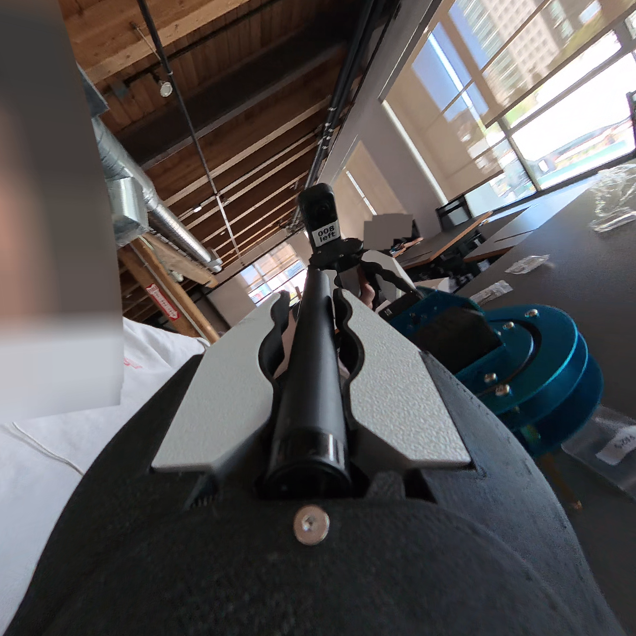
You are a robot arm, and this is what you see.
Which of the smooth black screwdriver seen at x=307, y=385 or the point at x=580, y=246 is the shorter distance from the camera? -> The smooth black screwdriver seen at x=307, y=385, I think.
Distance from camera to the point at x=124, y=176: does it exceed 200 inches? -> no
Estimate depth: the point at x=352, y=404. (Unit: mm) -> It's 76 millimetres away.
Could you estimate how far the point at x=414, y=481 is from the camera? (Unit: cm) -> Somewhere near 6.3 centimetres.
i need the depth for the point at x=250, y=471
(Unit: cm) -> The point at x=250, y=471 sits about 7.0 centimetres away.
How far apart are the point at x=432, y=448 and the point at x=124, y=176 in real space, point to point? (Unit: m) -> Just about 3.102 metres.
